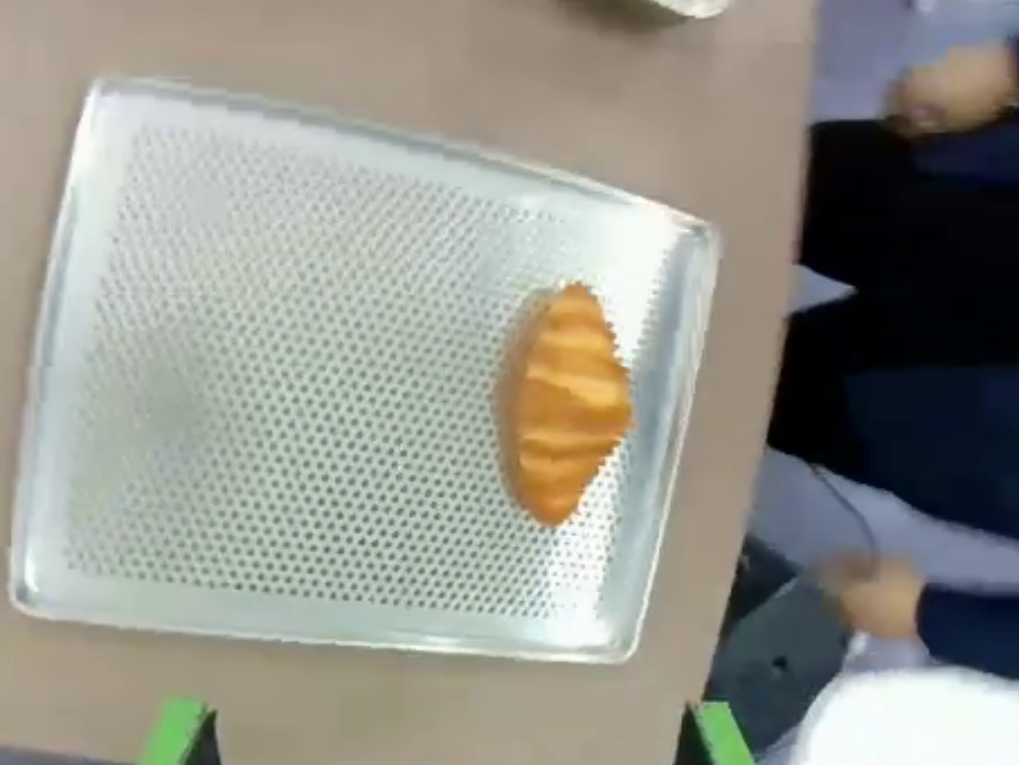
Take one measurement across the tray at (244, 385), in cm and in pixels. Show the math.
Real span ≈ 30.8 cm
Edges: (313, 645), (406, 138)
Apparent span = √((406 − 313)² + (645 − 138)²) = 515 px
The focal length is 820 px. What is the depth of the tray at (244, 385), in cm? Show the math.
Depth = focal length × real span / apparent span = 820 × 30.8 / 515 = 49.0 cm
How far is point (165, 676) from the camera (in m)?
0.46
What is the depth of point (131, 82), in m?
0.39
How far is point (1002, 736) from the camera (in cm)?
78.4
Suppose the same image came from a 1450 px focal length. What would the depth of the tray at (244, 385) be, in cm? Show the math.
Depth = focal length × real span / apparent span = 1450 × 30.8 / 515 = 86.7 cm
